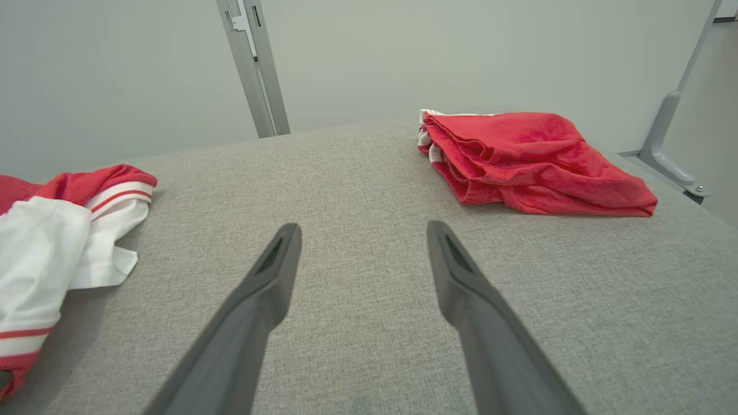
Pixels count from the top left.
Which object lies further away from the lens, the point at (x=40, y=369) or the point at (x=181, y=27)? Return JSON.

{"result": "point at (x=181, y=27)"}

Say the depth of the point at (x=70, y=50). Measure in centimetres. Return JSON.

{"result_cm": 55.0}

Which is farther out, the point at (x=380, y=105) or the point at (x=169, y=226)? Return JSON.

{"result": "point at (x=380, y=105)"}

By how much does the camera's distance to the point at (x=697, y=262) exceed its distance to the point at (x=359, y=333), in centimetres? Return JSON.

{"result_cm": 3.3}

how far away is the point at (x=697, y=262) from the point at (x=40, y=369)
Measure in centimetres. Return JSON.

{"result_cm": 42.6}

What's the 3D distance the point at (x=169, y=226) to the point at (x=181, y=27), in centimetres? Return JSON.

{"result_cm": 50.3}

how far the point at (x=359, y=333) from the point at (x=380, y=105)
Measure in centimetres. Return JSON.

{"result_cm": 63.1}

